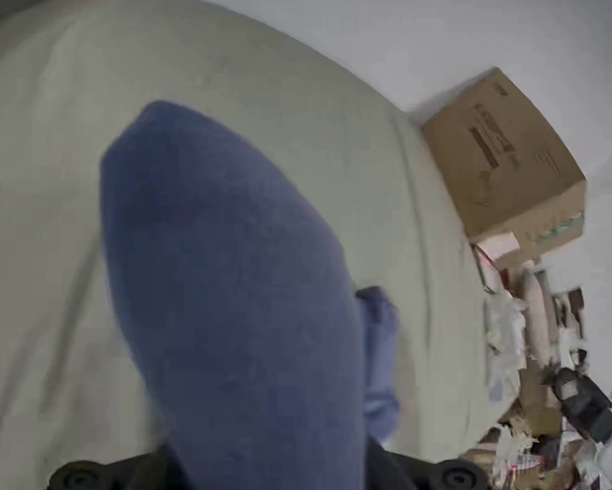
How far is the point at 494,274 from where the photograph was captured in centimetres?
95.9

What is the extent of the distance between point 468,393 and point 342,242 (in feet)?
1.78

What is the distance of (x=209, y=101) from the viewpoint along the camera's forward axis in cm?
32.4

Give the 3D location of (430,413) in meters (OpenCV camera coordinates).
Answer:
(0.234, 0.288, 0.370)

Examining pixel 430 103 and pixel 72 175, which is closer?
pixel 72 175

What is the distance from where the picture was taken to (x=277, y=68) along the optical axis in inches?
20.30

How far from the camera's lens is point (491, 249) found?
80.2cm

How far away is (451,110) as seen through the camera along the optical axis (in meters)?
0.98

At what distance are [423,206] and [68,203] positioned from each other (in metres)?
0.74

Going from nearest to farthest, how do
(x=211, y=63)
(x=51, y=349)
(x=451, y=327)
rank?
1. (x=51, y=349)
2. (x=211, y=63)
3. (x=451, y=327)

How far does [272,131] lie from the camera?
379 mm

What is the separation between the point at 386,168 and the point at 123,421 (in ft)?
2.19

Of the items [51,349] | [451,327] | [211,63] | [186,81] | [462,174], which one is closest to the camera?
[51,349]

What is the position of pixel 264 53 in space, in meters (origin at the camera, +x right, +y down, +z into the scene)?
(-0.081, -0.470, 0.525)

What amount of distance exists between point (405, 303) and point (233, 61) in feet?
1.79

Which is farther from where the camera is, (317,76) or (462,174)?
(462,174)

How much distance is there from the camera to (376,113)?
2.648 feet

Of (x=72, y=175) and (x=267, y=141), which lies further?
(x=267, y=141)

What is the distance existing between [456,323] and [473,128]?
822 millimetres

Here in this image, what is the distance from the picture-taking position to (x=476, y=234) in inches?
31.57

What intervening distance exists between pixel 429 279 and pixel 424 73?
2.732ft

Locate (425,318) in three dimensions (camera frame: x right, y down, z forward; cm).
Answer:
(23.0, 13.3, 45.2)

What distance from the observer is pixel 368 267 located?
0.38m
